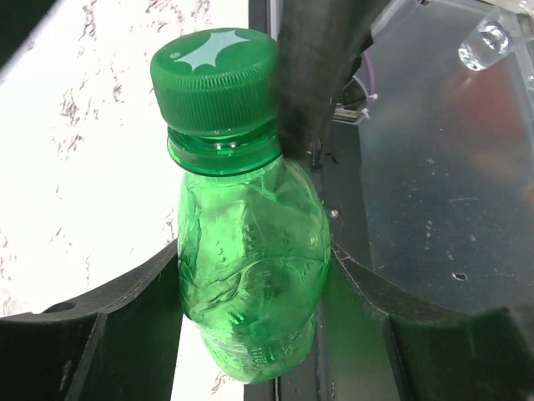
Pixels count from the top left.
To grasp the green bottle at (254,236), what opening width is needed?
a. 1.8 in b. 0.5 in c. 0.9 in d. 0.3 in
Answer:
a. 1.8 in
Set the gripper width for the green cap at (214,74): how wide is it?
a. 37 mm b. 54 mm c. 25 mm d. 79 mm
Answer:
c. 25 mm
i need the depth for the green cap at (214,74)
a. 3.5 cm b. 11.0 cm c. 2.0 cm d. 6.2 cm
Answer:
d. 6.2 cm
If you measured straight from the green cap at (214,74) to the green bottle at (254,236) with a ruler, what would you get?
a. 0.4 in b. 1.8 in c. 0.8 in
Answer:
b. 1.8 in
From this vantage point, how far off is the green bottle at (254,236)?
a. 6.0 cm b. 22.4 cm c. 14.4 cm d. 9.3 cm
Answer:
d. 9.3 cm
